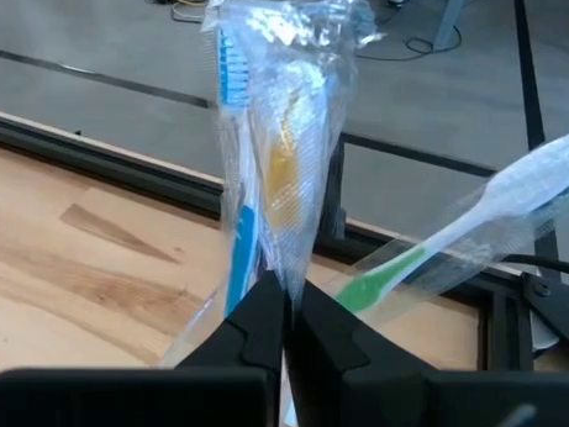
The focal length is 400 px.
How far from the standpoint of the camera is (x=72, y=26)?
8.518 feet

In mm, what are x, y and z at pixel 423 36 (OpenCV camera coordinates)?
(906, -1163, 2747)

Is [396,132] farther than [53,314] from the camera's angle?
Yes

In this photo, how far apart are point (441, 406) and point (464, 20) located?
3488mm

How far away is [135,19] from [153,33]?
311mm

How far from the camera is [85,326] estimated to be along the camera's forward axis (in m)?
0.23

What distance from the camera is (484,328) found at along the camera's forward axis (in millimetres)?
252

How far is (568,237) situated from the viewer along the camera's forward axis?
1529 mm

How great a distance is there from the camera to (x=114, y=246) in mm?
274

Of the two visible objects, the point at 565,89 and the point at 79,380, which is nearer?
the point at 79,380

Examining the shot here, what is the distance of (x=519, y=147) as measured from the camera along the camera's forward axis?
1.91 m

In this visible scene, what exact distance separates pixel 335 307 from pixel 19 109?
2.27m

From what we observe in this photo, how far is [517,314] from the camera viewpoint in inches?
9.66

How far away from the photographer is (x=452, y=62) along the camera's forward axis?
8.181 feet

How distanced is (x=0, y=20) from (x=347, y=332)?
11.402ft

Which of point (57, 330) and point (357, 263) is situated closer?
point (57, 330)

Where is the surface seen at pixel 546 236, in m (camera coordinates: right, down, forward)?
(0.927, 0.083, 1.524)
